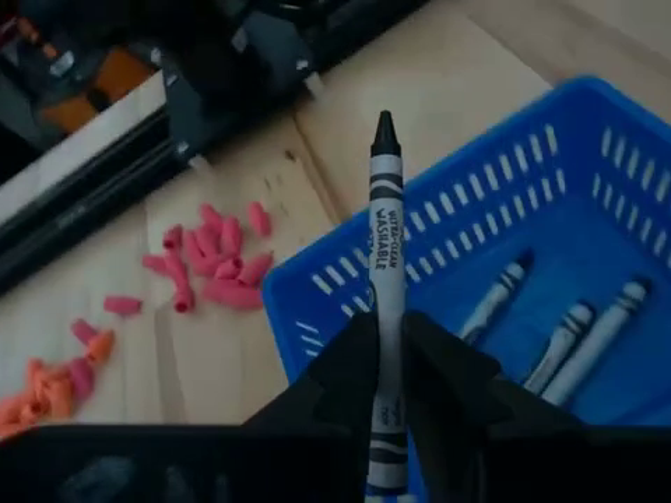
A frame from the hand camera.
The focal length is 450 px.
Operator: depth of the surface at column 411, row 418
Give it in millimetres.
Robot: About 94 mm.
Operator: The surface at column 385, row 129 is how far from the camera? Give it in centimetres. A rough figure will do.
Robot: About 12 cm.
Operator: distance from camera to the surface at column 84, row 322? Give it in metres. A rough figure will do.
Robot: About 0.32 m.
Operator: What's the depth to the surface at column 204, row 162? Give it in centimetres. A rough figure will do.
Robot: About 35 cm.
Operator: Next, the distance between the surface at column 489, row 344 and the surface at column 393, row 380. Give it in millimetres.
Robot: About 106 mm.
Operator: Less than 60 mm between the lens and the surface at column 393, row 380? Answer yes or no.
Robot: No.
